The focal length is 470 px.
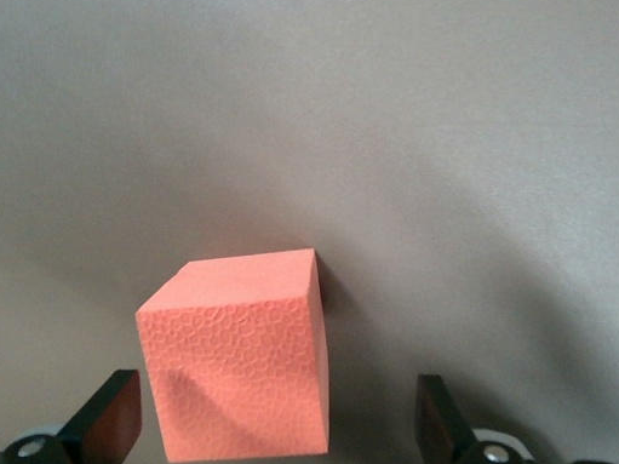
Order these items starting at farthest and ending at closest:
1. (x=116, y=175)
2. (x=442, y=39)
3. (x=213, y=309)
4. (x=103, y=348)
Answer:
(x=103, y=348) > (x=116, y=175) > (x=442, y=39) > (x=213, y=309)

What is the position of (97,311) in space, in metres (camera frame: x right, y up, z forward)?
(-0.101, -0.038, 0.225)

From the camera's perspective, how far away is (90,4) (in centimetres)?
19.2

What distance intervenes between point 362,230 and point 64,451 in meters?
0.138

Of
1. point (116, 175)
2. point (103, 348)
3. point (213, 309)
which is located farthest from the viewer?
point (103, 348)

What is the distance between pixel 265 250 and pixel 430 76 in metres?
0.102

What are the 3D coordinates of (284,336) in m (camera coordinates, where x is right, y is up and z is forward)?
(-0.008, -0.033, 0.152)

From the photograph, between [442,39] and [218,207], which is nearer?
[442,39]

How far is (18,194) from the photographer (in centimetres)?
21.3

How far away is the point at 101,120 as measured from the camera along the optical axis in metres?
0.203

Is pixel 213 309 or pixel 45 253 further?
pixel 45 253

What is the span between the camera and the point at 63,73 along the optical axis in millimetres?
200

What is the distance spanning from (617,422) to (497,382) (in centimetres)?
6.0

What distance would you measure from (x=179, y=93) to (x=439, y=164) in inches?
4.50

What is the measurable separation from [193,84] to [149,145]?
0.033 m

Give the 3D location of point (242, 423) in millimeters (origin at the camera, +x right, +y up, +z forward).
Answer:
(-23, -65, 160)

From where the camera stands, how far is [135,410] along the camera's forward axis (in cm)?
14.8

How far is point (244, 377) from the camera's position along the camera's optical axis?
15.6cm

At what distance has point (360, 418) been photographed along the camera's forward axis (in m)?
0.229

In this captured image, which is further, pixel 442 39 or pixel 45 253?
pixel 45 253

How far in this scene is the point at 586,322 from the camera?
0.211 m

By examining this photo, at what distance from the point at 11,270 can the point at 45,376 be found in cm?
5.6

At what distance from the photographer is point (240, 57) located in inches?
7.62
